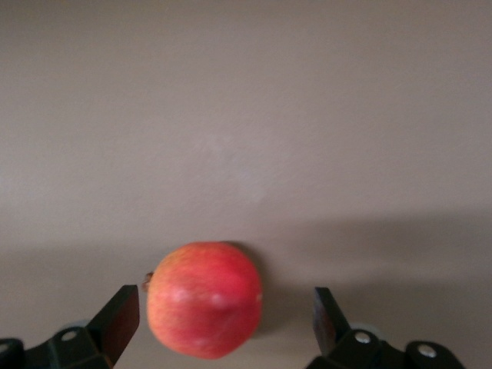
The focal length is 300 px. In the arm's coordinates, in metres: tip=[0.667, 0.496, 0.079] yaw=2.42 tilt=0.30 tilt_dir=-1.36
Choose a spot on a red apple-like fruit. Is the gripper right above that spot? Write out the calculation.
Red apple-like fruit: pixel (204, 300)
Spot straight below the gripper: (238, 283)
Offset right in the image ≈ -0.018 m
Offset up in the image ≈ -0.008 m
Image right, in the arm's axes = (cos(yaw), sin(yaw)) = (cos(2.42), sin(2.42)) = (-0.751, 0.661)
Image up, in the arm's axes = (-sin(yaw), cos(yaw)) = (-0.661, -0.751)
Move = offset right × image right + offset up × image up = -0.018 × (-0.751, 0.661) + (-0.008) × (-0.661, -0.751) = (0.019, -0.006) m
Goal = tip + move = (0.667, 0.496) + (0.019, -0.006) = (0.686, 0.490) m
Distance to move = √(0.019² + (-0.006)²) = 0.01992 m
Lined up (within 0.02 m)? 0.01992 < 0.02, so yes
